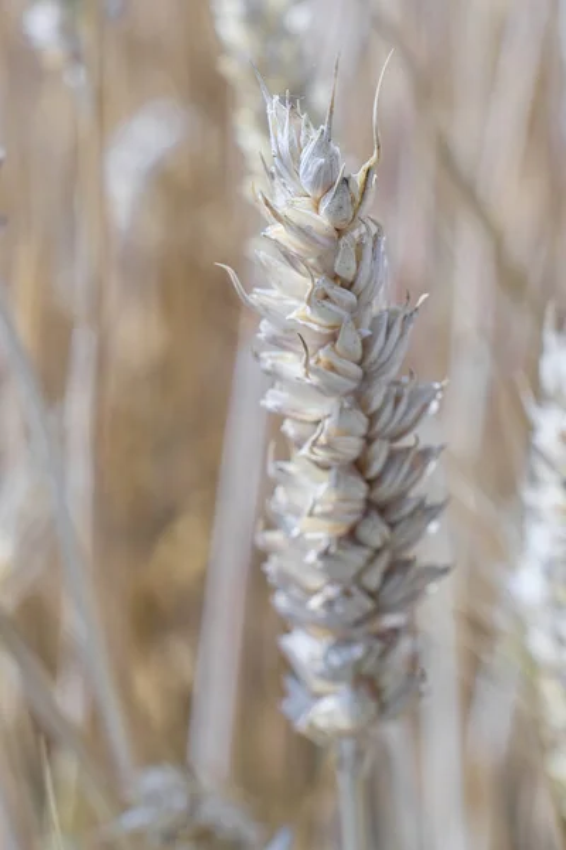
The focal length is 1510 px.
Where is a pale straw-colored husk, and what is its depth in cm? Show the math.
Position in the image: (337, 435)
Endpoints: (331, 101), (360, 730)
Size in the image = √((360 − 331)² + (730 − 101)²) = 630 px
Real size ≈ 7.8 cm
Depth = focal length × real size ÷ size in the image = 1510 × 7.8 ÷ 630 = 18.7 cm
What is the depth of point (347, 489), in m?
0.19
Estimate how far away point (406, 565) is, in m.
0.20
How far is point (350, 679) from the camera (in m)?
0.21
